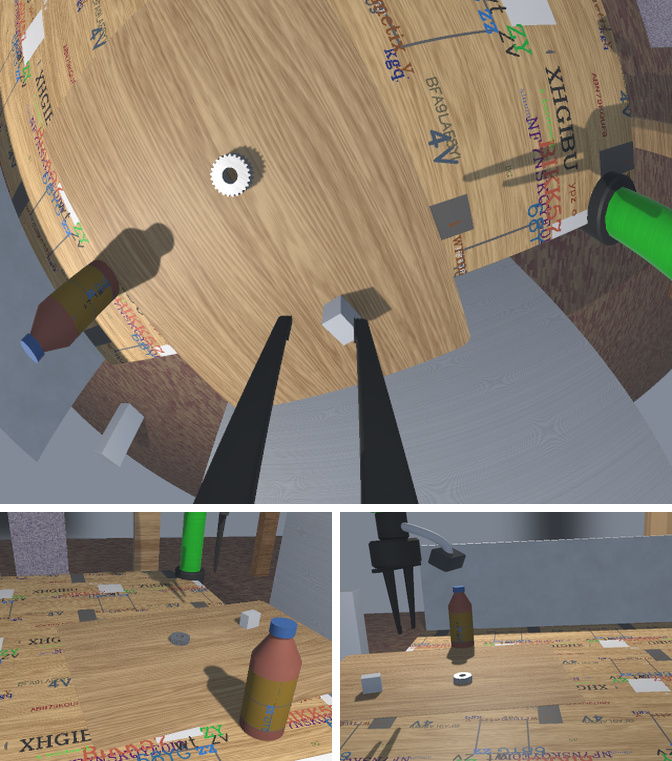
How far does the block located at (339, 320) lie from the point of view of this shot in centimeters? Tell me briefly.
Maybe 25.8 cm.
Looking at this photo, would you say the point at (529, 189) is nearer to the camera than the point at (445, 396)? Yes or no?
Yes.
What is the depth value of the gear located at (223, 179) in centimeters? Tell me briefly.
About 22.5 cm from the camera.
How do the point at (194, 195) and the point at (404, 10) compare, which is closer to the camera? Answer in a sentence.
It looks like the point at (404, 10) is nearer.
